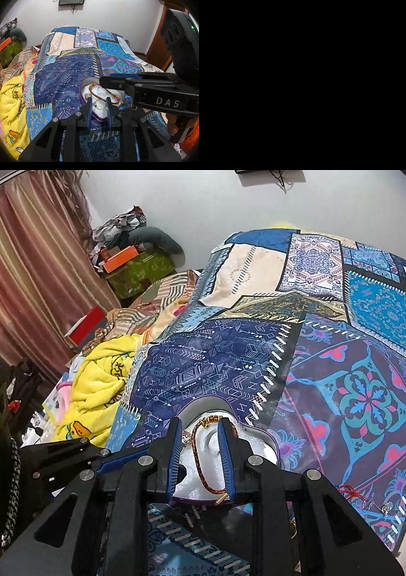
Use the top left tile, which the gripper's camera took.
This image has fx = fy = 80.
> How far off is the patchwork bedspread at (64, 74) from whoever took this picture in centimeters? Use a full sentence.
Relative to the camera, the patchwork bedspread at (64, 74) sits at a depth of 19.3 cm.
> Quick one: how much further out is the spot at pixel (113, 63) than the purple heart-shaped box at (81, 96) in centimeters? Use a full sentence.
The range offset of the spot at pixel (113, 63) beyond the purple heart-shaped box at (81, 96) is 11.8 cm.
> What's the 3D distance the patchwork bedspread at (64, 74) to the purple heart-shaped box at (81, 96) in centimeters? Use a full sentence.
Measured in 3D, the distance from the patchwork bedspread at (64, 74) to the purple heart-shaped box at (81, 96) is 9.1 cm.
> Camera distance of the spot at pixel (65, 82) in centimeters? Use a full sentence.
As far as I can tell, the spot at pixel (65, 82) is 17.8 cm from the camera.
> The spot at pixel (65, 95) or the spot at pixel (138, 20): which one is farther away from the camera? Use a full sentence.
Given the spot at pixel (65, 95) and the spot at pixel (138, 20), the farther one from the lens is the spot at pixel (138, 20).
